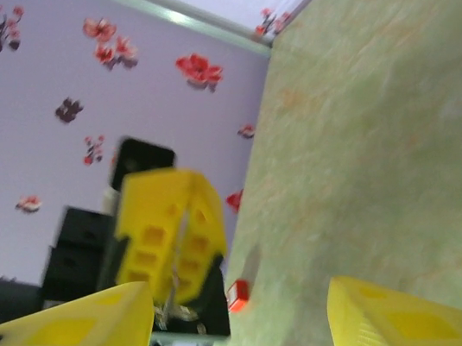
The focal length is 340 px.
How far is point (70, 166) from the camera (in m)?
0.709
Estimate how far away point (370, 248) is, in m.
0.330
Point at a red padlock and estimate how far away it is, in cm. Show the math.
Position in the image: (237, 292)
Endpoints: (236, 280), (239, 310)
Size in pixels = sqrt((239 - 236)^2 + (310 - 280)^2) = 30 px
Actual size ≈ 5.2 cm
Depth = focal length * actual size / size in pixels = 340 * 5.2 / 30 = 58.9 cm
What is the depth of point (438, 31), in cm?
31.7
